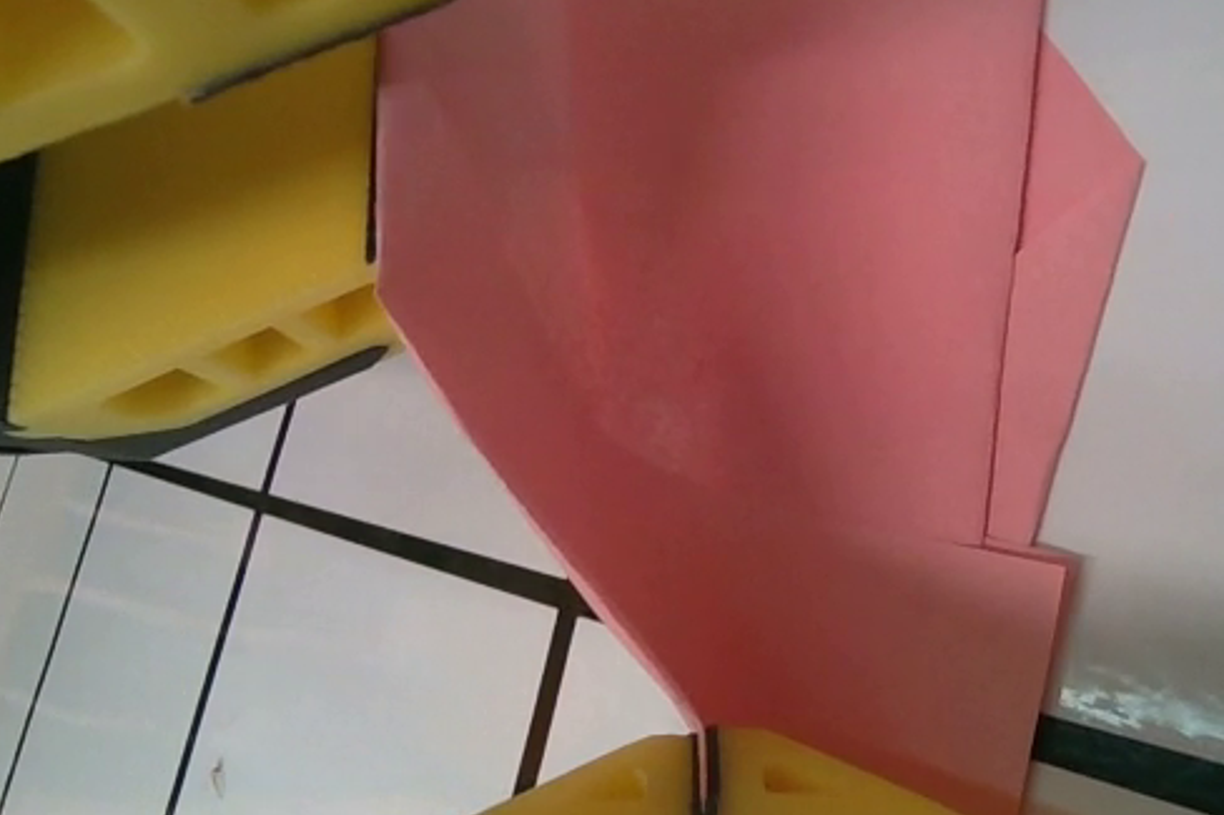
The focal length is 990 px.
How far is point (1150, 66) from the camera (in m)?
0.095
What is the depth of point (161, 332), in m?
0.096
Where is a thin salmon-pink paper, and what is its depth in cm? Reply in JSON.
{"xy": [706, 149], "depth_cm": 12.9}
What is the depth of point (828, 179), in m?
0.116
